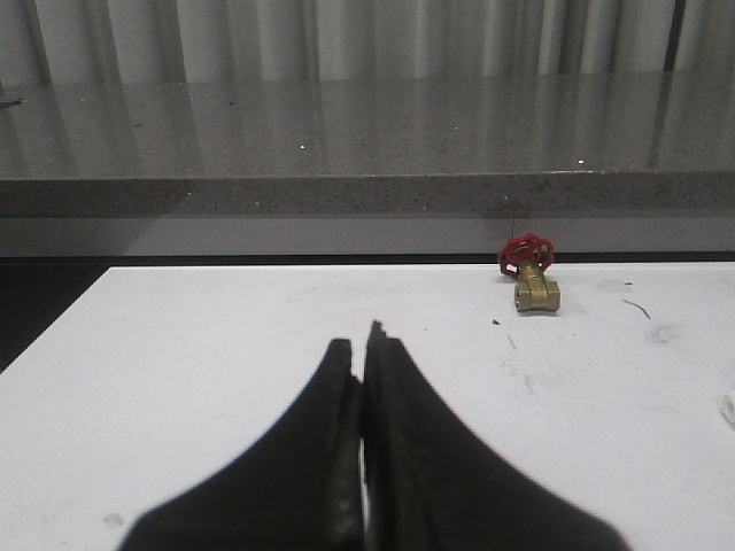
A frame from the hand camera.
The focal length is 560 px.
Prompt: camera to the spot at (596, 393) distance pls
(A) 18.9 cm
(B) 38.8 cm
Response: B

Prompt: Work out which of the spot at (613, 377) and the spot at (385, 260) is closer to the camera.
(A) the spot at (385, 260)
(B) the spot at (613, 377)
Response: B

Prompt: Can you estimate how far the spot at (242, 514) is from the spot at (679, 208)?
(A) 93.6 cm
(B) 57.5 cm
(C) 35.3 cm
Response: B

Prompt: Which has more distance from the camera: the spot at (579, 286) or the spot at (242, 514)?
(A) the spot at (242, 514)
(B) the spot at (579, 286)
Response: B

